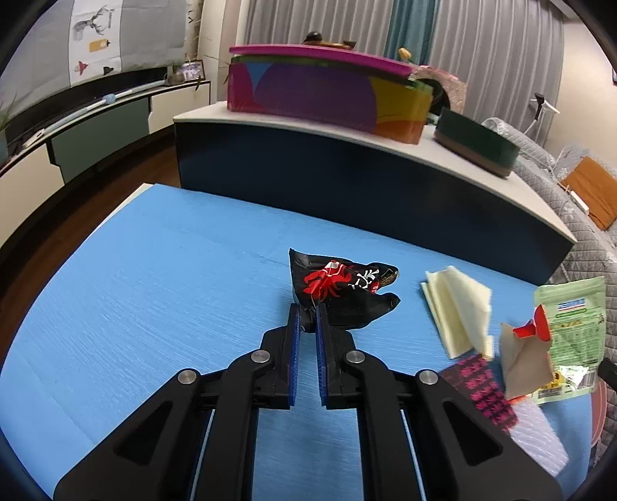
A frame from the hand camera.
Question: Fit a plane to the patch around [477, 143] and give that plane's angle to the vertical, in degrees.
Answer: 5

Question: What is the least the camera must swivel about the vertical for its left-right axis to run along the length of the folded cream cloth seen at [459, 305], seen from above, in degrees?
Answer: 80

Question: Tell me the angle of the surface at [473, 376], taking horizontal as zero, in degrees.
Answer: 31

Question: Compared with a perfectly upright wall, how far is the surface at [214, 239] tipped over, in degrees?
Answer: 90

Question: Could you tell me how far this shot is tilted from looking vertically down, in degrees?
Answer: 47

